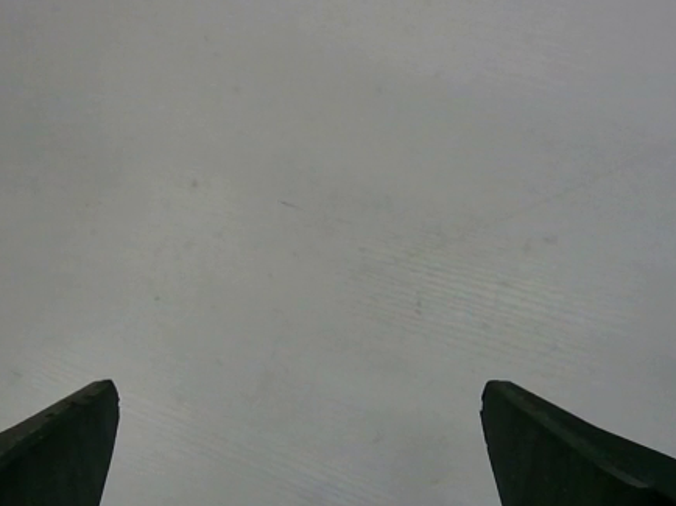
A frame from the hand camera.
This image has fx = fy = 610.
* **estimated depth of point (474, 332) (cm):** 34.1
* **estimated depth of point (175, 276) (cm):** 37.0
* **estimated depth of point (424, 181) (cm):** 35.9
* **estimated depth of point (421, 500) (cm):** 32.9
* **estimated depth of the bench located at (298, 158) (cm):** 37.2
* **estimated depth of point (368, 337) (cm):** 34.8
